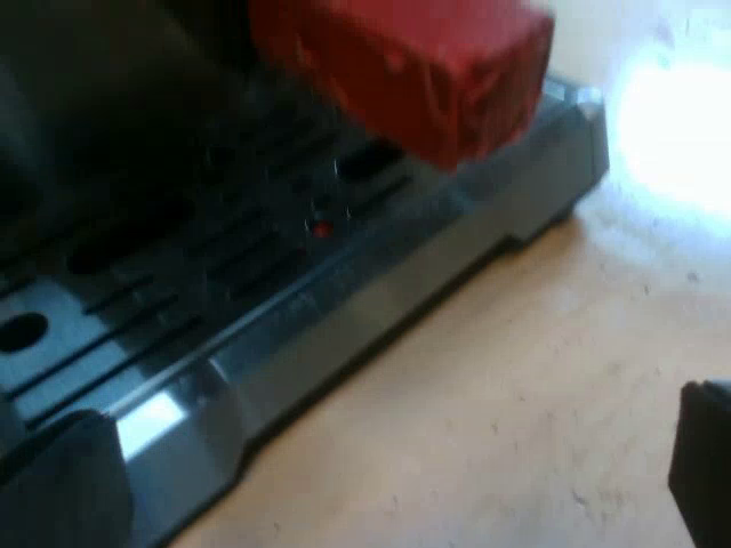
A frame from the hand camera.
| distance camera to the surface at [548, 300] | 30.6 cm. |
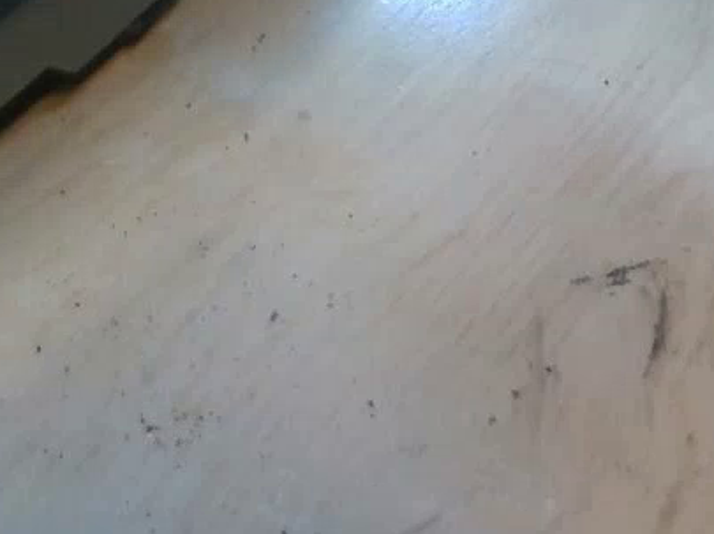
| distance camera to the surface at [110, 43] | 37.1 cm. |
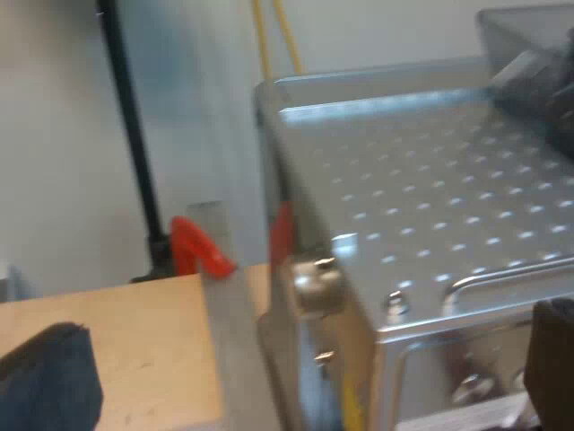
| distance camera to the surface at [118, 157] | 106.5 cm. |
